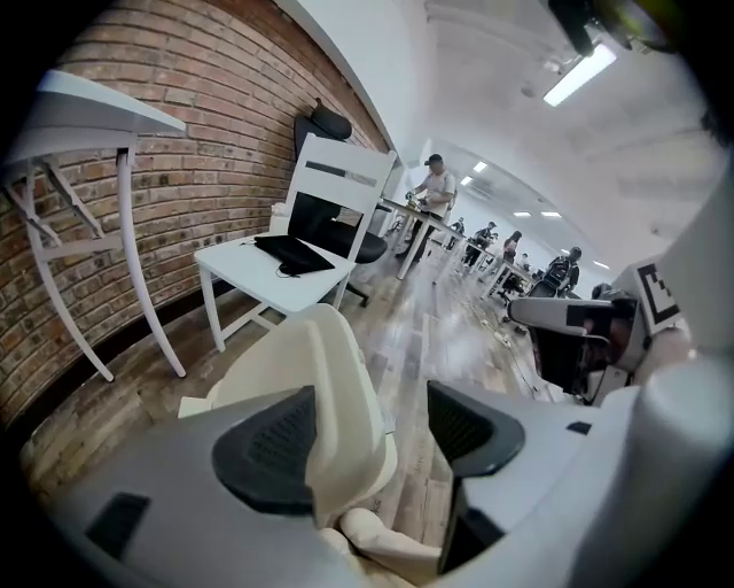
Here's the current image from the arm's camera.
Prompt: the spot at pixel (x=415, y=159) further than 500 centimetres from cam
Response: No

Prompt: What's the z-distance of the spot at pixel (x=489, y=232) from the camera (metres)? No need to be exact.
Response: 4.03 metres

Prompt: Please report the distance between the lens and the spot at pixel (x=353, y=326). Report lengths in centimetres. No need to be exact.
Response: 100 centimetres

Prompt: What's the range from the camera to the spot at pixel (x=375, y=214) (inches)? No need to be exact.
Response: 111 inches

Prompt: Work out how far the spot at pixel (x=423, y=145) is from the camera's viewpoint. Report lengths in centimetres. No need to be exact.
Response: 212 centimetres

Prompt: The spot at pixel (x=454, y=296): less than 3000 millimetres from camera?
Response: Yes

